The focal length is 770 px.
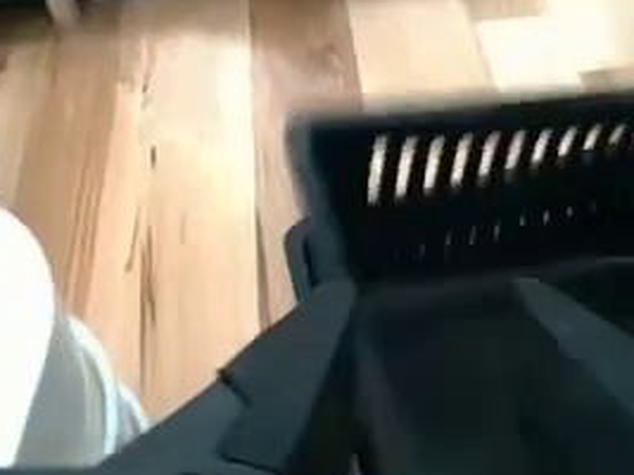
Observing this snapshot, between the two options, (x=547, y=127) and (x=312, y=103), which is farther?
(x=312, y=103)

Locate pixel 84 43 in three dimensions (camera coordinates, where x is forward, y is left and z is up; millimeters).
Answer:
(328, 98, 82)

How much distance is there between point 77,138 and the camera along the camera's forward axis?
11.55 inches

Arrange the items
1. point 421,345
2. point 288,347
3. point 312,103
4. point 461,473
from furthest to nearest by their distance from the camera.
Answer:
point 312,103, point 421,345, point 461,473, point 288,347

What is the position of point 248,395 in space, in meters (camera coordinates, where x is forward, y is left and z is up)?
(0.072, 0.006, -0.014)

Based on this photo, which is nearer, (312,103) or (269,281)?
(269,281)

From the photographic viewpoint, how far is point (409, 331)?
0.23m

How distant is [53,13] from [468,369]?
235mm

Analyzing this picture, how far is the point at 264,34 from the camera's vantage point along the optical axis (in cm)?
32.0

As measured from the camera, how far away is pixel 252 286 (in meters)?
0.24

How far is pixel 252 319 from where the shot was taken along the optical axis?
0.24m

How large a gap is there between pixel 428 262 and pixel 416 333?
0.02 meters

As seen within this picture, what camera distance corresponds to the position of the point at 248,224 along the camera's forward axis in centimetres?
26.0

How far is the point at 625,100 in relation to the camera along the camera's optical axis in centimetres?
20.4

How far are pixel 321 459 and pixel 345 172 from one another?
0.467 ft

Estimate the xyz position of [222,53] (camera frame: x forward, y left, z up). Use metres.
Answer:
(0.315, 0.038, 0.076)

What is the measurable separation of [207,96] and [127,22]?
0.06m

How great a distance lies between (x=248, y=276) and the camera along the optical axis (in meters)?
0.25

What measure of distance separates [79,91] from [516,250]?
7.23 inches

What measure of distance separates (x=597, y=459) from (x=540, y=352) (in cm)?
1.7

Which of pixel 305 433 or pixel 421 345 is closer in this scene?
pixel 305 433

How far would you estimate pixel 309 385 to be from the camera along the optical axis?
2.91 inches

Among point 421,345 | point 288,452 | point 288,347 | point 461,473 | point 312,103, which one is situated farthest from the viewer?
point 312,103
